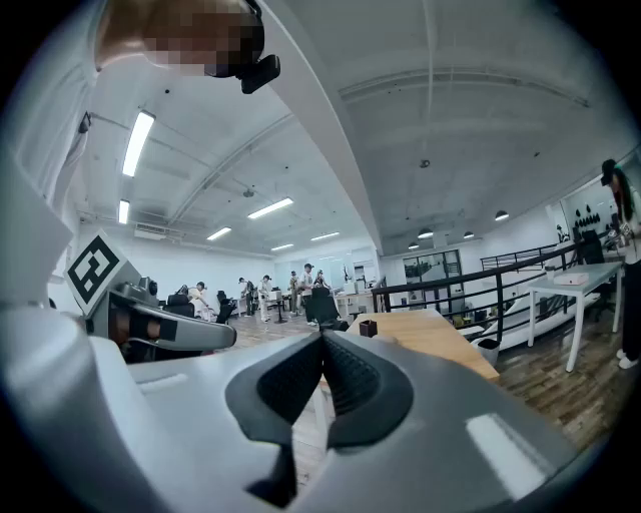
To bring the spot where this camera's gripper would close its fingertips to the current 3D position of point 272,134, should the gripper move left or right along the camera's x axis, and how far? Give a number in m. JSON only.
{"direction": "left", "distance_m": 0.739}

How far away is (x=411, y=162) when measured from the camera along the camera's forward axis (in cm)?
291.1

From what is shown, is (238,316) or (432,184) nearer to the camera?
(432,184)

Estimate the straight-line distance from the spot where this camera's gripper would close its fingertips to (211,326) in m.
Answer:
0.103

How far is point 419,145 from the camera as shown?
2398mm

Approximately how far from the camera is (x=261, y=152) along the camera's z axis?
252.8 cm

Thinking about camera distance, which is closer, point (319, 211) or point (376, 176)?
point (376, 176)

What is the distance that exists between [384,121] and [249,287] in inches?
231.23

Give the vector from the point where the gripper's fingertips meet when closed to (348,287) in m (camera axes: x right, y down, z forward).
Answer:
(0.665, 0.673, 3.410)

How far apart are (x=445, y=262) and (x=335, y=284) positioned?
4510mm

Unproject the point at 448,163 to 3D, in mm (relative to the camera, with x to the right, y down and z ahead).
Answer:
(3192, -2313, 2764)

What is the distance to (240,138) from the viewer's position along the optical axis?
190.8cm

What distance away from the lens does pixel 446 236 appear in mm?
5192

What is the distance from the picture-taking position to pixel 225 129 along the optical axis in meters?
1.681

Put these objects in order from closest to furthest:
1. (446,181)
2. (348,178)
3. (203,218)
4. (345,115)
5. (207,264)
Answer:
(348,178)
(345,115)
(446,181)
(203,218)
(207,264)

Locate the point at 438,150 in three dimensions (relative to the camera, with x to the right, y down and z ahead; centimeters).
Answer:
(260.4, -233.5, 244.1)

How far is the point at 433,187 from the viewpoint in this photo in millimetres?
3778

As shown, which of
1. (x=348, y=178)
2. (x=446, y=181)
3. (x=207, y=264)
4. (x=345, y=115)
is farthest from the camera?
(x=207, y=264)

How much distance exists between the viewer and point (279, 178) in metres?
3.405

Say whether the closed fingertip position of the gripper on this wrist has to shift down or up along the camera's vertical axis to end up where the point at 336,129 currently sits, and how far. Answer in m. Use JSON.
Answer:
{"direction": "up", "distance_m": 0.945}

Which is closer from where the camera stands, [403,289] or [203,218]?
[403,289]

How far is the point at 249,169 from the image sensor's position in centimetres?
289.6

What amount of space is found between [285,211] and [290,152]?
2.495 m

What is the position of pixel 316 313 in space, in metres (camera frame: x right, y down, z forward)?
(-0.048, 0.851, 2.194)

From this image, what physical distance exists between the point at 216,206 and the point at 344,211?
4.291m

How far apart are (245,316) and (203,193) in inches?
189.15

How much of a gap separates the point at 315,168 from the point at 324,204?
5.627ft
